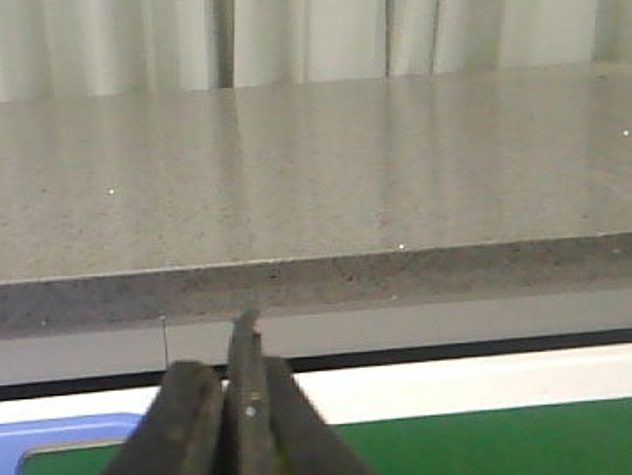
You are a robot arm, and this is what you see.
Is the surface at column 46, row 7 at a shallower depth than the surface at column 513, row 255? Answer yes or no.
no

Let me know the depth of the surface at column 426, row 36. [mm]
approximately 1246 millimetres

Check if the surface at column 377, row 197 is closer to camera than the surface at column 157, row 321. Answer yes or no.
no

